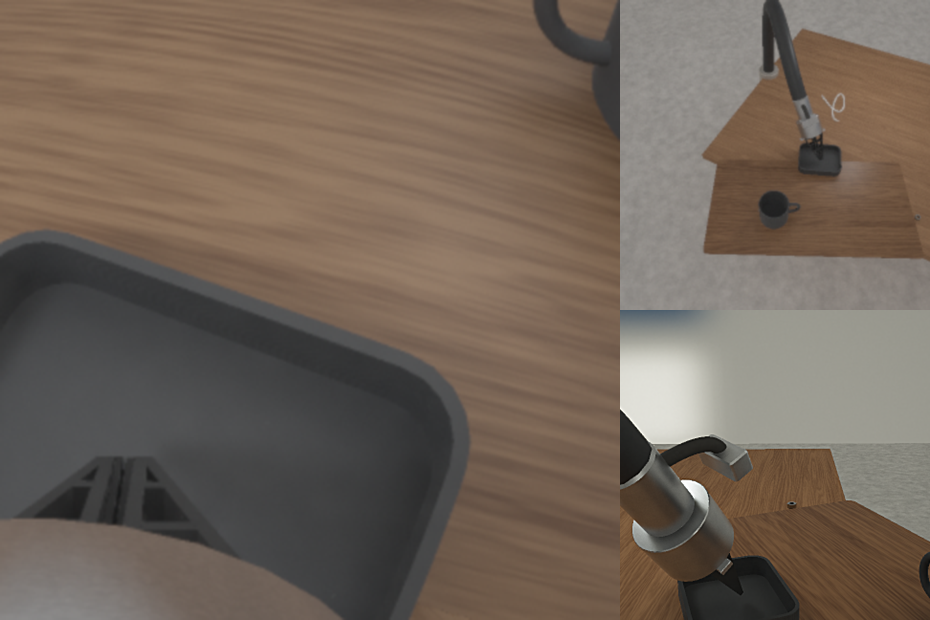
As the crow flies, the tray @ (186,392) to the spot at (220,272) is 4 centimeters.
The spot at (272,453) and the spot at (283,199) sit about 9 centimeters from each other.
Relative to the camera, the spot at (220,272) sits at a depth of 21 centimeters.
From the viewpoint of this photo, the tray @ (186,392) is 19 centimeters away.
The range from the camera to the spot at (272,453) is 18 centimeters.
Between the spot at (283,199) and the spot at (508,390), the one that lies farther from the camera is the spot at (283,199).
